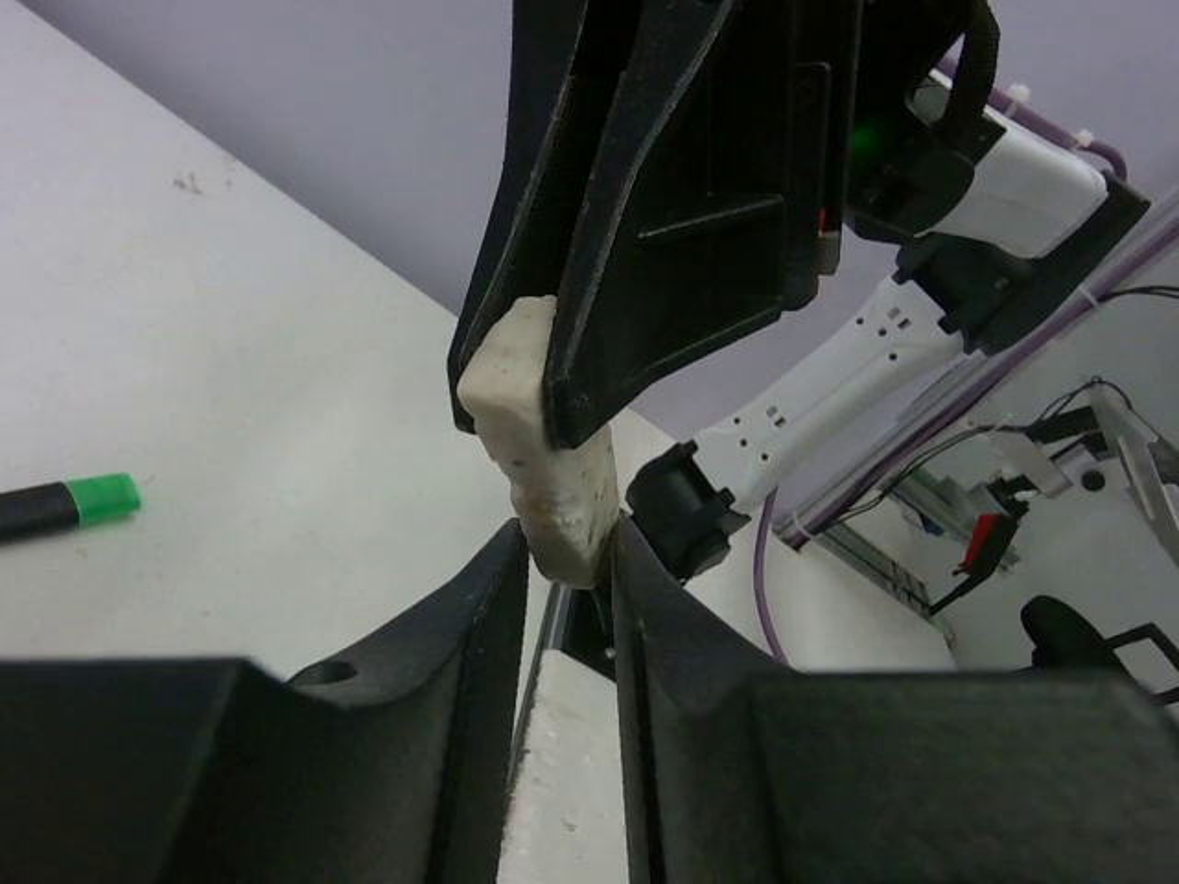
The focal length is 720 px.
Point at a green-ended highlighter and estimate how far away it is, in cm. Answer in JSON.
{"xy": [50, 507], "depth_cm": 36.1}
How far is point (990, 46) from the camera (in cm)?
23.9
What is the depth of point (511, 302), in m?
0.108
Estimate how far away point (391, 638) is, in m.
0.087
